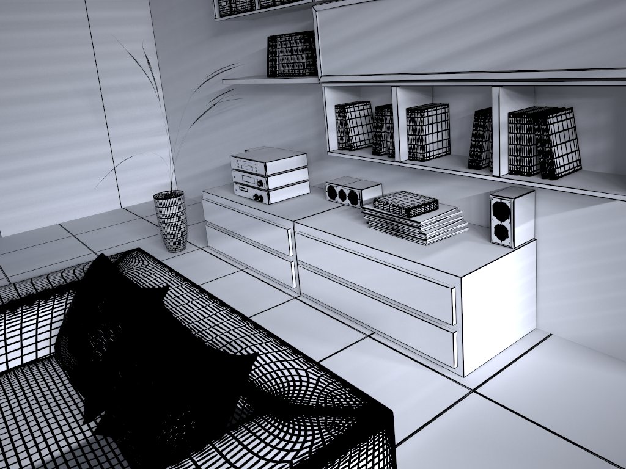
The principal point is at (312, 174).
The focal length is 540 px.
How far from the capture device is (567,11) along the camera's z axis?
6.03 feet

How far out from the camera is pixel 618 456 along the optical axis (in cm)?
176

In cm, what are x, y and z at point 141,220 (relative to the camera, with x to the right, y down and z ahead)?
(-156, 41, 489)

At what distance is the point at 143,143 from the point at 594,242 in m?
4.33

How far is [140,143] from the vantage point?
213 inches

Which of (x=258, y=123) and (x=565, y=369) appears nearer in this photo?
(x=565, y=369)

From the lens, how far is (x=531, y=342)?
2.44m

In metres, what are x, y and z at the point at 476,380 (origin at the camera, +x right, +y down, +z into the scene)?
(0.67, 0.85, 2.21)

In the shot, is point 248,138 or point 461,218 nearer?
point 461,218

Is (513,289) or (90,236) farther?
(90,236)

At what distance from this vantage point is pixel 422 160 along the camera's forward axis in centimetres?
260

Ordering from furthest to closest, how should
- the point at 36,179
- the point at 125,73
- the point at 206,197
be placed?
the point at 125,73
the point at 36,179
the point at 206,197

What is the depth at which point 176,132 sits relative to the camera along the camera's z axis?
5417 mm

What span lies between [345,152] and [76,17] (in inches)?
129

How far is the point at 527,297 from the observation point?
8.08ft

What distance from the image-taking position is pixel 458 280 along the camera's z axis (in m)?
2.15

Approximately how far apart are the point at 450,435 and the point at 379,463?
796 mm

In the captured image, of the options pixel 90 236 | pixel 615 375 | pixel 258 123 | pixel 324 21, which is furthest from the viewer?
pixel 90 236

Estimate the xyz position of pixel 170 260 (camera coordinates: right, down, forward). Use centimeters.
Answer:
(-101, 61, 384)

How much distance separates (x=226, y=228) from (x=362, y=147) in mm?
1177

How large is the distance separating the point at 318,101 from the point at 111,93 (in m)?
2.59

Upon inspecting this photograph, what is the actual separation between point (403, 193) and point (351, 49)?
787 millimetres

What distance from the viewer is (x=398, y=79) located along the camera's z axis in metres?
2.50
